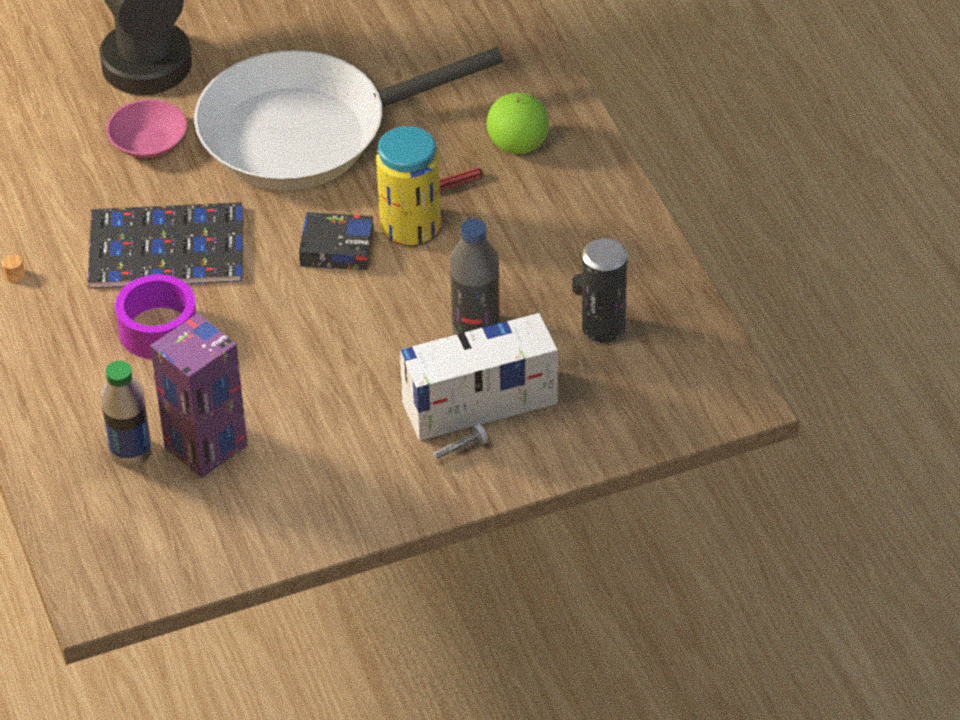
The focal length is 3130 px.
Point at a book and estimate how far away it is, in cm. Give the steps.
Location: (166, 244)
Endpoints: (89, 248), (241, 241)
Apparent size = sqrt((241 - 89)^2 + (248 - 241)^2) = 152 px
Real size ≈ 18.9 cm
Depth = focal length * real size / apparent size = 3130 * 18.9 / 152 = 389.2 cm
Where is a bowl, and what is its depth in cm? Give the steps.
Location: (146, 128)
Endpoints: (106, 128), (185, 128)
Apparent size = 185 - 106 = 79 px
Real size ≈ 10.1 cm
Depth = focal length * real size / apparent size = 3130 * 10.1 / 79 = 400.2 cm
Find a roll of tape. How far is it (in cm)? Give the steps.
Location: (148, 299)
Endpoints: (121, 339), (180, 280)
Apparent size = sqrt((180 - 121)^2 + (339 - 280)^2) = 83 px
Real size ≈ 10.2 cm
Depth = focal length * real size / apparent size = 3130 * 10.2 / 83 = 384.7 cm
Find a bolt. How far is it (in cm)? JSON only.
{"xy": [461, 443], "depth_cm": 365.7}
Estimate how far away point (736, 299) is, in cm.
485.5
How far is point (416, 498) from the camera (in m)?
3.620
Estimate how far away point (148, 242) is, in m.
3.896
